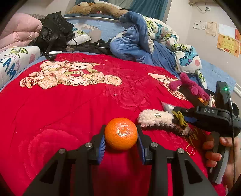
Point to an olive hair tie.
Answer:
(179, 119)

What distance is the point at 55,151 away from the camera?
0.263 feet

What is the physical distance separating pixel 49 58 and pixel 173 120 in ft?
1.93

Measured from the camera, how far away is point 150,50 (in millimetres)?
761

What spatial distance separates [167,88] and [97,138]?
372mm

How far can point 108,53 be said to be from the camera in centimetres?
81.6

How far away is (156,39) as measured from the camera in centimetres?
80.9

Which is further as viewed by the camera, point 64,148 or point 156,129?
point 156,129

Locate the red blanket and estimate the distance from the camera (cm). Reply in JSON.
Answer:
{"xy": [75, 113], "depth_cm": 14.0}

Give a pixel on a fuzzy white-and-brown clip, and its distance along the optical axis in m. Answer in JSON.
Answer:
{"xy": [159, 119], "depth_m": 0.146}

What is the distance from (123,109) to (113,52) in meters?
0.69

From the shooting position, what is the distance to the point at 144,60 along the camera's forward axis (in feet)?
2.48

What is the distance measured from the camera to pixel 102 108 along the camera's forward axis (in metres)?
0.17

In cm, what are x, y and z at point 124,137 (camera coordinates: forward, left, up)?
(9.0, -0.4, -3.5)

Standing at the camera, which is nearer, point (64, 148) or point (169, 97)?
point (64, 148)

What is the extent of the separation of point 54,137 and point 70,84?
14.9 centimetres

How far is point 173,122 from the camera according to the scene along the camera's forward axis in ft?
0.49

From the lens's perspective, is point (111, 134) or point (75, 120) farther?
point (75, 120)

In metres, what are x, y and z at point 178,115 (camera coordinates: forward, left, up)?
(0.148, -0.108, -0.024)

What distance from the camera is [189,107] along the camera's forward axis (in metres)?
0.28
